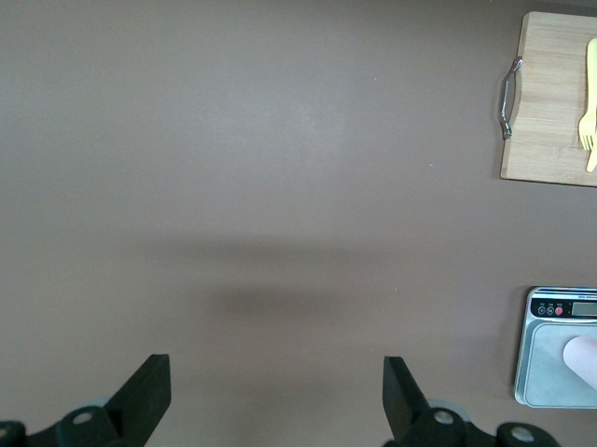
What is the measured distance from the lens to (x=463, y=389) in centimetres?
60.5

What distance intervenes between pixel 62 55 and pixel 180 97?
16.7 cm

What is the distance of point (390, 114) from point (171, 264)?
0.397 metres

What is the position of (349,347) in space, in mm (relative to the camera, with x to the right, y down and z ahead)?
(77, 194, 581)

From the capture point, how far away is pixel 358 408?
59.8 centimetres

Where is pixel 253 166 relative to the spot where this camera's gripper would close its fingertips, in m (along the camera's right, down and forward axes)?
(-0.060, -0.153, 0.368)

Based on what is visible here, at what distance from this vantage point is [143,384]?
0.125m

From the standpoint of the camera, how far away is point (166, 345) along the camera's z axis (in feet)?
1.845

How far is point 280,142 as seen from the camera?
1.738 ft

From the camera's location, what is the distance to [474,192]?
0.558 m

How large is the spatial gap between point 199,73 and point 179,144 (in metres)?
0.105

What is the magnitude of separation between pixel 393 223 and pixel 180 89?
369 mm

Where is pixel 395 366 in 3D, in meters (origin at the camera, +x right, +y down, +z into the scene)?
(0.036, 0.054, 0.139)

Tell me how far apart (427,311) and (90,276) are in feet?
1.729

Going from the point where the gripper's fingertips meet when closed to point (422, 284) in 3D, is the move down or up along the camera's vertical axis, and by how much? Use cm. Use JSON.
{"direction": "down", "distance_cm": 2.8}

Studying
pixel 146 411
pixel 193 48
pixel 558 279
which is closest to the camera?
pixel 146 411

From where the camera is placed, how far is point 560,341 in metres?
0.571

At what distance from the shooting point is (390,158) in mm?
543

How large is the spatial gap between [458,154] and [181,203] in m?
0.424

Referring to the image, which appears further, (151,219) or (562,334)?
(562,334)

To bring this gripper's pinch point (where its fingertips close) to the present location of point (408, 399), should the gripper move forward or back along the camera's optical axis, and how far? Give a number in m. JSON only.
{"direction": "back", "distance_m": 0.049}

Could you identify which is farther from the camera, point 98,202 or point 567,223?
point 567,223

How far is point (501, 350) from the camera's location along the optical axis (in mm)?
599

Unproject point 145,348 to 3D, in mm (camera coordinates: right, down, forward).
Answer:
(-243, 190, 561)

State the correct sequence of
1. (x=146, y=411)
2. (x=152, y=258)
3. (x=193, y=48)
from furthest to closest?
(x=152, y=258) > (x=193, y=48) > (x=146, y=411)

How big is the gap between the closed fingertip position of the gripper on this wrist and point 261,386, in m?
0.463
